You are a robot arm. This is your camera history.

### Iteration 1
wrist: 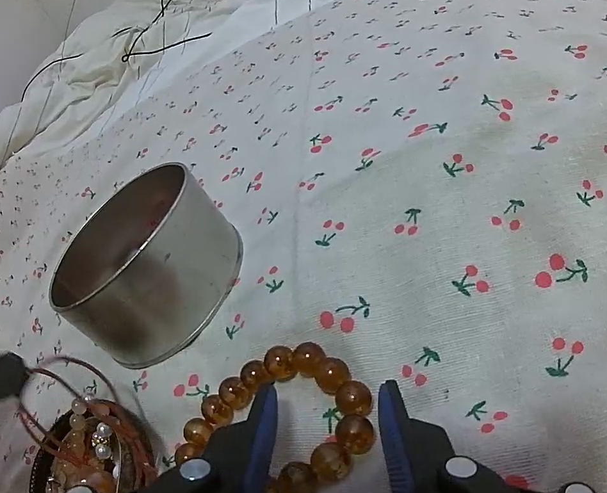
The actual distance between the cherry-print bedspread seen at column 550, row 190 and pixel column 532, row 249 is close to 2.7 centimeters.
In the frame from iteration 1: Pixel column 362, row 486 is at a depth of 9.3 centimeters.

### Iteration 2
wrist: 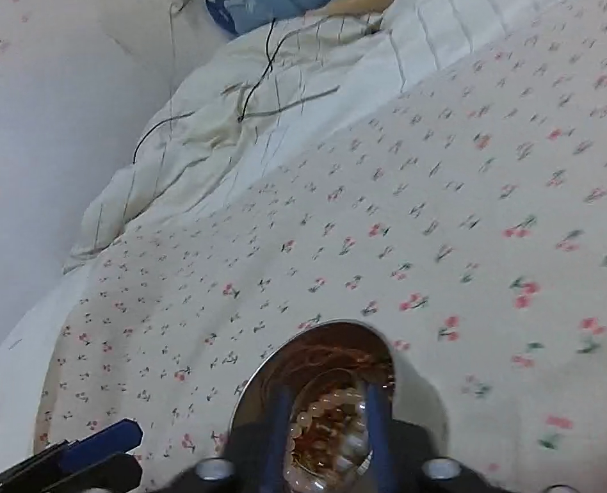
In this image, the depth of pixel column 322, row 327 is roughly 19.7 centimeters.
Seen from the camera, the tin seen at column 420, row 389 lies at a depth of 15.5 centimeters.
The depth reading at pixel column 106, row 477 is 14.0 centimeters.
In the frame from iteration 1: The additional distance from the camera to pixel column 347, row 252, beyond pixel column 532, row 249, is 3.4 centimeters.
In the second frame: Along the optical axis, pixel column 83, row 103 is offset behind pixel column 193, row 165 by 14.5 centimeters.
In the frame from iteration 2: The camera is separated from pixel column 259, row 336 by 30.5 centimeters.
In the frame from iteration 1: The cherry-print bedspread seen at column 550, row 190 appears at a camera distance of 12.5 centimeters.
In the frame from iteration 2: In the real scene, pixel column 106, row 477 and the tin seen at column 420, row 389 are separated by 14.9 centimeters, point to point.
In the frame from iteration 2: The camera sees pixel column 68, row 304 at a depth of 52.6 centimeters.
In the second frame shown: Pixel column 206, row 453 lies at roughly 25.8 centimeters from the camera.
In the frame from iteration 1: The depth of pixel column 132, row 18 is 79.2 centimeters.
